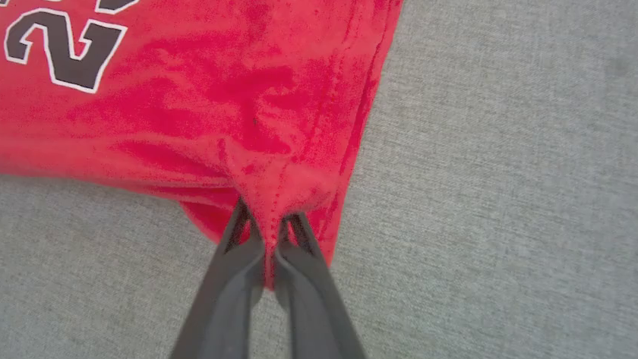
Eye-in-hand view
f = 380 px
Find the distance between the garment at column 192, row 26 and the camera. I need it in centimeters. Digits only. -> 18.7
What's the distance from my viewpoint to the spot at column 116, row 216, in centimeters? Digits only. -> 17.0
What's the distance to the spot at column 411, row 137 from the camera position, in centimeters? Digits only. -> 17.1
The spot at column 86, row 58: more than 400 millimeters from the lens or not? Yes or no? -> no
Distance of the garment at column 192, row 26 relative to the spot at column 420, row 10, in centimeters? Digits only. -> 11.5
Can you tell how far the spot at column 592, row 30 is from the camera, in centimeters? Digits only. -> 18.4
